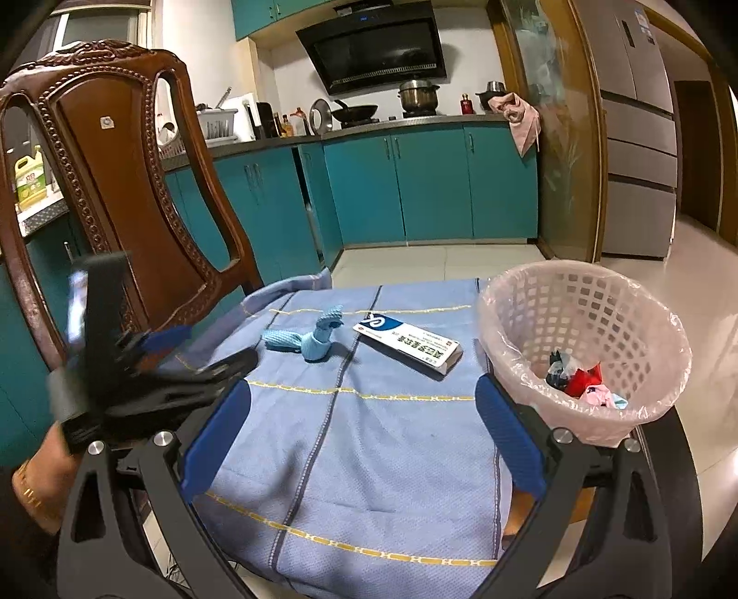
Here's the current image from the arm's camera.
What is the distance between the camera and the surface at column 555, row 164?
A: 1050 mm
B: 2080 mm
A: 1050 mm
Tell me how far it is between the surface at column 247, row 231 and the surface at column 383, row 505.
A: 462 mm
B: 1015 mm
B: 1015 mm
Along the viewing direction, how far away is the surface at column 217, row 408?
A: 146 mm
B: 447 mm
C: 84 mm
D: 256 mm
C: 84 mm
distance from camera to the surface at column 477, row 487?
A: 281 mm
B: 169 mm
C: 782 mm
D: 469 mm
B: 169 mm
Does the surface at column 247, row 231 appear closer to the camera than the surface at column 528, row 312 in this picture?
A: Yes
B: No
B: No
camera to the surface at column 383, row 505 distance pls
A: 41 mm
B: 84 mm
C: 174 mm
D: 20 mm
C: 174 mm
